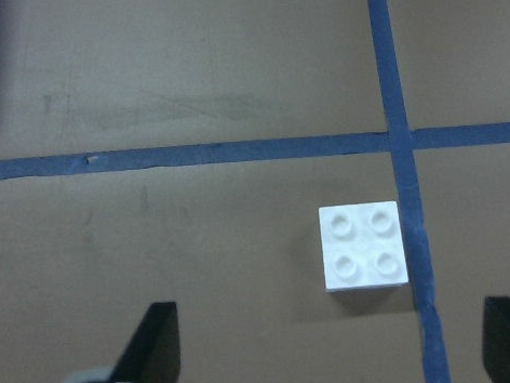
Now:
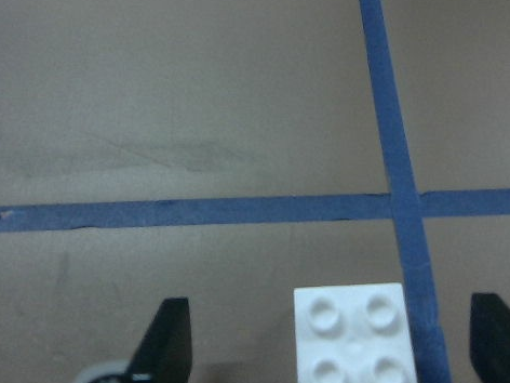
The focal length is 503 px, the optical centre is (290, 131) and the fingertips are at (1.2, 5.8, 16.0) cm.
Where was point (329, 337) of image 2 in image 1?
[345, 240]
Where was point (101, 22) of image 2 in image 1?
out of view
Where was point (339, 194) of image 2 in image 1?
[349, 133]
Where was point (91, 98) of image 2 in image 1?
[143, 61]
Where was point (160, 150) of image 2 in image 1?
[206, 103]
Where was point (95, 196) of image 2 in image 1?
[159, 142]
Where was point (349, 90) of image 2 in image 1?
[355, 45]
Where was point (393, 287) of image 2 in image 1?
[390, 203]
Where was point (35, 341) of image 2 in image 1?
[131, 251]
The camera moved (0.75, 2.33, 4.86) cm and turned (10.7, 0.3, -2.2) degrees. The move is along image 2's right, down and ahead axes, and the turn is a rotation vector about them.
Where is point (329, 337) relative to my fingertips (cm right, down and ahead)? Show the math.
Match in image 1: (345, 240)
Lens distortion: small
Corrected for the turn = (345, 240) rotated by (-10.7, -0.3, 2.2) degrees = (339, 346)
Shift in x = 339 - 329 = 10 px
Pixels from centre = 339 - 290 = 49 px
Depth = (focal length * move right - pixels from centre * move ahead) / shift = (503 * 0.75 - 49 * 4.86) / 10 = (377.25 - 238.14) / 10 = 139.11 / 10 = 13.9 cm
Right of the camera = (x - centre x) * depth / focal length = (329 - 290) * 13.9 / 503 = 1.1 cm
Down from the camera = (y - centre y) * depth / focal length = (337 - 131) * 13.9 / 503 = 5.7 cm
From the fingertips = (right, down, depth) - fingertips = (1.1, 5.7, 13.9) - (1.2, 5.8, 16.0) = (-0.1, -0.1, -2.1) cm
Between the fingers? yes
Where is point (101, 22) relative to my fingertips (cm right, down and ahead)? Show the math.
Match in image 1: out of view, so can't triangulate
Depth by eye ≈ 23.4 cm
Right of the camera = (x - centre x) * depth / focal length = (101 - 290) * 23.4 / 503 = -8.8 cm
Down from the camera = (y - centre y) * depth / focal length = (22 - 131) * 23.4 / 503 = -5.1 cm
From the fingertips = (right, down, depth) - fingertips = (-8.8, -5.1, 23.4) - (1.2, 5.8, 16.0) = (-10.0, -10.9, 7.4) cm
Between the fingers? no
